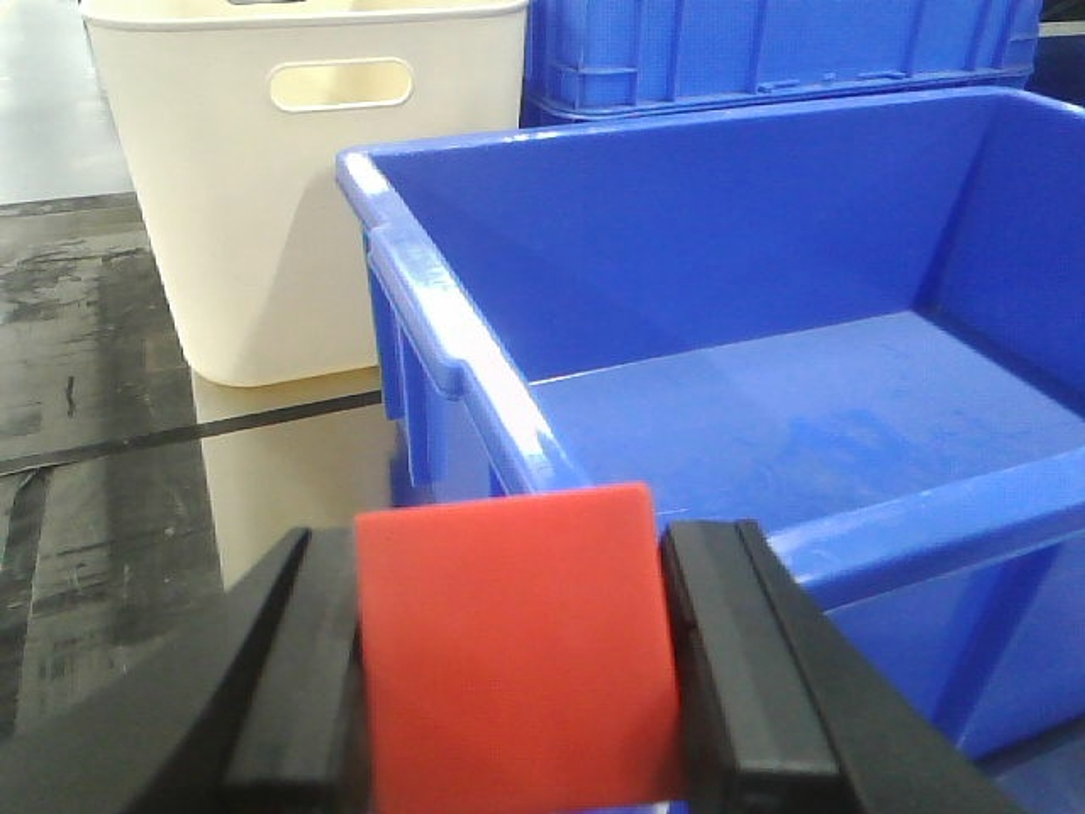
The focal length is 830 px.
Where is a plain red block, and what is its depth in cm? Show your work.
Location: (521, 682)
Edge pixels: (365, 672), (668, 640)
Size in the image = sqrt((668 - 365)^2 + (672 - 640)^2) = 305 px
Physical size: about 3.2 cm
Depth = focal length * physical size / size in the image = 830 * 3.2 / 305 = 8.7 cm
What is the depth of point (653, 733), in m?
0.088
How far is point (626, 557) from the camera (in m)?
0.091
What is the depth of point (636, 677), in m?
0.089
